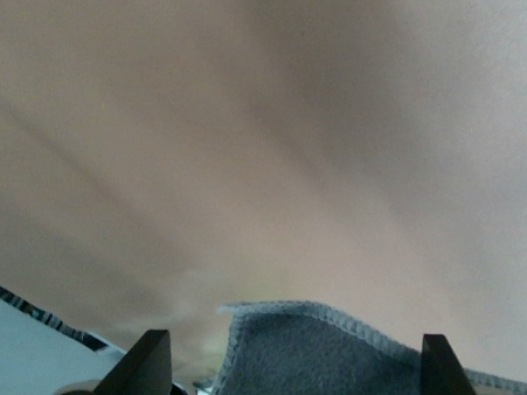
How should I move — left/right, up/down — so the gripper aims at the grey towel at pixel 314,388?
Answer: Right by 7 mm, down by 10 mm
